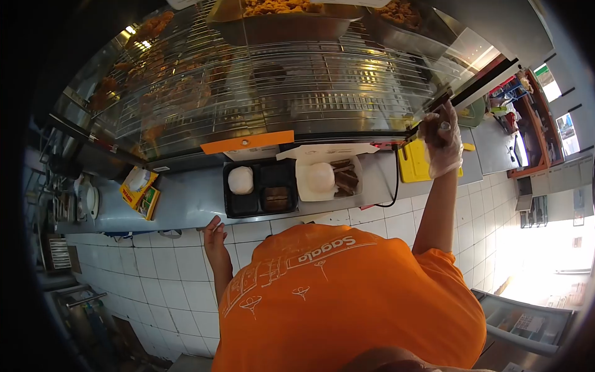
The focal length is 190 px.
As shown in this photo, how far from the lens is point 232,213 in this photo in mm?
540

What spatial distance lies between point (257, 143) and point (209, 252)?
0.266 metres

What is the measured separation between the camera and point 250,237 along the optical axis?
4.445 ft

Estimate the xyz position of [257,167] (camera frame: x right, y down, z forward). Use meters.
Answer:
(-0.123, -0.055, 0.575)

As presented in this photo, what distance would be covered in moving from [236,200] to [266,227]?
828 mm

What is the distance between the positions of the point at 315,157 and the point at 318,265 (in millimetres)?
396

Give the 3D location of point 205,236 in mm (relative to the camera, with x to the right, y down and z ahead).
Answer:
(-218, 117, 404)

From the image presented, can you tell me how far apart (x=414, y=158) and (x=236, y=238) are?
1.268m

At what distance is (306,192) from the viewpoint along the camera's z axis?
0.539 m

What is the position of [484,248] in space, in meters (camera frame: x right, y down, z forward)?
(2.152, 0.754, 1.315)

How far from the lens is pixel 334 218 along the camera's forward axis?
4.690 ft

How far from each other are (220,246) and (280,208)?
22.3 centimetres

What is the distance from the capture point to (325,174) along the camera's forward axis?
1.780 ft

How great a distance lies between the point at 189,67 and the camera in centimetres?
39.9

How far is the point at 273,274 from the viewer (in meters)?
0.222

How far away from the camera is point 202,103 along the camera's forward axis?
0.409m

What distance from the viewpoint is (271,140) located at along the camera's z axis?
1.335ft
